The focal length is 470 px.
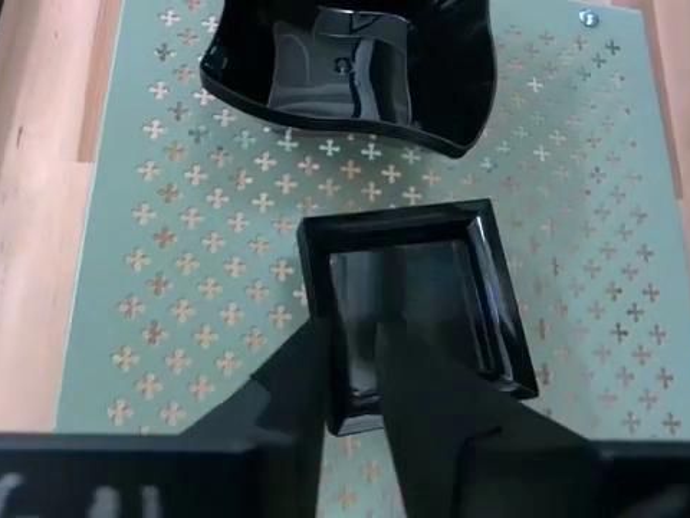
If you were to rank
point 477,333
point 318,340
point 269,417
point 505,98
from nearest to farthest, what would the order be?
point 269,417
point 318,340
point 477,333
point 505,98

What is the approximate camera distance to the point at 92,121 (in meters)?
0.317

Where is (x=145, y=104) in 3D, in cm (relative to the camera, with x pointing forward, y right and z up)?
(16.8, -7.4, 5.7)

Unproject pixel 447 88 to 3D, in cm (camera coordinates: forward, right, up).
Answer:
(16.5, 3.6, 6.0)

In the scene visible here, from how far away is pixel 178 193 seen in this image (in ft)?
0.529

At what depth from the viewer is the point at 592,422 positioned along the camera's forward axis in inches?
6.67

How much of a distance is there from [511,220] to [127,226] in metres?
0.143

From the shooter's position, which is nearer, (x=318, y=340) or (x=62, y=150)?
(x=318, y=340)

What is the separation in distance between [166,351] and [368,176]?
96mm

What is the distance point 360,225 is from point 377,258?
0.043ft

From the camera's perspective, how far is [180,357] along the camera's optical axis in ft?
0.479

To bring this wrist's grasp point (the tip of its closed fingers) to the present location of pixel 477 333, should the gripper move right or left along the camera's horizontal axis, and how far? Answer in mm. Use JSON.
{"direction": "right", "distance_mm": 39}

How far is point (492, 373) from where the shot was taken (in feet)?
0.484

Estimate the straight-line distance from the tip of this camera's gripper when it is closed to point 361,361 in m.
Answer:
0.032

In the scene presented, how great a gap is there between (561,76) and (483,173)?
0.217ft

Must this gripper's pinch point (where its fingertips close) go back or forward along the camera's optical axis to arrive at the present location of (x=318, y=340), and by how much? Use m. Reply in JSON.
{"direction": "back", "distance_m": 0.019}

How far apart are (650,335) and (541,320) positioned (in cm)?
4.6

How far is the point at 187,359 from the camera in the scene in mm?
146

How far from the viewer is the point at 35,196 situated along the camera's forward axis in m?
0.295

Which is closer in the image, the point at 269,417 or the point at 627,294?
the point at 269,417

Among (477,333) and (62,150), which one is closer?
(477,333)

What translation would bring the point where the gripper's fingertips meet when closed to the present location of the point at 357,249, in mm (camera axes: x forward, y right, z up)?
(42, 0, 23)

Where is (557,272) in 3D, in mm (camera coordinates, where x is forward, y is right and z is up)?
(184, 82, -5)

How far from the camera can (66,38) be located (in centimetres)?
33.0

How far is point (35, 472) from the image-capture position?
0.107 feet

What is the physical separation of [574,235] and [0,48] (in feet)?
1.272

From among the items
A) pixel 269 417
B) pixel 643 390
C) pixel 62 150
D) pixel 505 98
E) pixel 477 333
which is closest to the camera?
pixel 269 417
